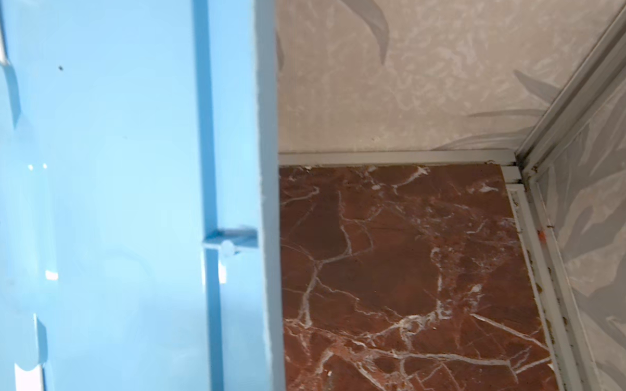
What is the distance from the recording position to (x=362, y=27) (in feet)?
1.411

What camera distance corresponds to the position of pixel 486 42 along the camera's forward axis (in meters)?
0.451

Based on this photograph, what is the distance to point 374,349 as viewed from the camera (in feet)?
1.334

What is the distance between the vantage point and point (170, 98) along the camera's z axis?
98mm

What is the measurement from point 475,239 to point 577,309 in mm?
155

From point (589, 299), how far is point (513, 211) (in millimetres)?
133

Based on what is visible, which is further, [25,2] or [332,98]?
[332,98]

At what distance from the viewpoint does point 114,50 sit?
4.15 inches

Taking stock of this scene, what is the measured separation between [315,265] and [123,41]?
0.385m

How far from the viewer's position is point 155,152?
10.2 cm

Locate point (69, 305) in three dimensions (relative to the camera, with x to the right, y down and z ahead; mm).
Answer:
(-94, 39, 123)

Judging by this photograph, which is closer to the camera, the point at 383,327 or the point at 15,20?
the point at 15,20

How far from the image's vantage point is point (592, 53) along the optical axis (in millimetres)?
453

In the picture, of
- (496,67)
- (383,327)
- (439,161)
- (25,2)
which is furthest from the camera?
(439,161)

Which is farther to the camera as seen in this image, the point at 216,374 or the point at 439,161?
the point at 439,161

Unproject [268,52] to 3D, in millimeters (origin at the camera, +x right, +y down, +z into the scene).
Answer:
(-9, -25, 71)

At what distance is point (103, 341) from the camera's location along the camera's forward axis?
116 millimetres

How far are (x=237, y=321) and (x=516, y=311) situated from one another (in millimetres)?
441

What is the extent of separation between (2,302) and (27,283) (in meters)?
0.025

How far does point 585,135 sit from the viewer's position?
0.497 metres

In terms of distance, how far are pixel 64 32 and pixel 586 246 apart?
57.1cm

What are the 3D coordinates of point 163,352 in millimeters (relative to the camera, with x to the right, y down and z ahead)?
(-49, 48, 105)

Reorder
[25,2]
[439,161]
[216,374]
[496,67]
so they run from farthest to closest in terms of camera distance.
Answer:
[439,161] → [496,67] → [25,2] → [216,374]
